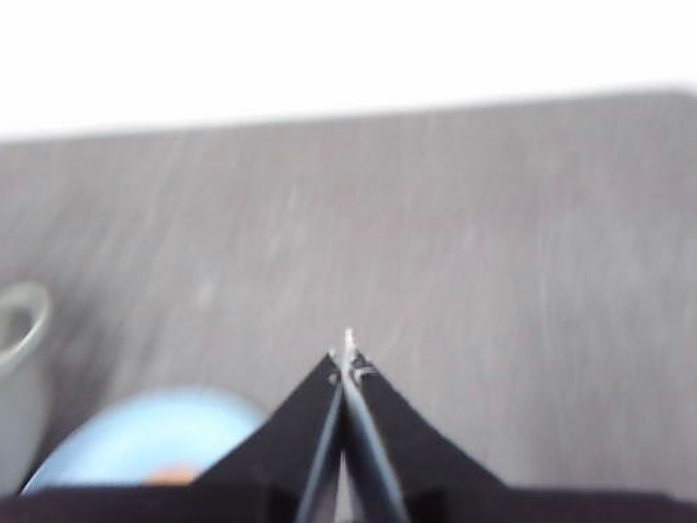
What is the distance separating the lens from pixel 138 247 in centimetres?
66.3

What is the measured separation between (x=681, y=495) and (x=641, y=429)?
0.052m

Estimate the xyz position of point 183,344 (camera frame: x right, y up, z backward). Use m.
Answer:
(-0.150, -0.076, -0.561)

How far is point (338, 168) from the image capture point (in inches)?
28.99

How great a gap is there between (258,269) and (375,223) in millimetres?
136

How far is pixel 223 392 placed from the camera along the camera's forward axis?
0.522 metres

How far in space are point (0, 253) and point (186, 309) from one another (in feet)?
0.799

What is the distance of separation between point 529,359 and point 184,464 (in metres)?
0.290

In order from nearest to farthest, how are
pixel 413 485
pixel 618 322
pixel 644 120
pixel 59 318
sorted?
pixel 413 485
pixel 618 322
pixel 59 318
pixel 644 120

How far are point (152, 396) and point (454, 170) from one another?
414 millimetres

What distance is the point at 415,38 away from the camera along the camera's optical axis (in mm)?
771

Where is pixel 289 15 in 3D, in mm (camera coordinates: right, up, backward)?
(-73, 305, -758)

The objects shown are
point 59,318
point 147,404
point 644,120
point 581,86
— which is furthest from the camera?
point 581,86

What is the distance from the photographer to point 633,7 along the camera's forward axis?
73.1 cm

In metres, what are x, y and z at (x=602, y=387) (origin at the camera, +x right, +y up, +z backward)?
(0.202, -0.100, -0.495)

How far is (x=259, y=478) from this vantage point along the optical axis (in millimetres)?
78

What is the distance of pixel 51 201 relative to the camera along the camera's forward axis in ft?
2.407

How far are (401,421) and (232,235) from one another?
586 millimetres

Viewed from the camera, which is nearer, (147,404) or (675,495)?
(675,495)

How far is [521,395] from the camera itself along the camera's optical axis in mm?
496

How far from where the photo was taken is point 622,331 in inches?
20.93

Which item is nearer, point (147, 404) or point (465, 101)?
point (147, 404)

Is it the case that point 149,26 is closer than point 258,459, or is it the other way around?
point 258,459
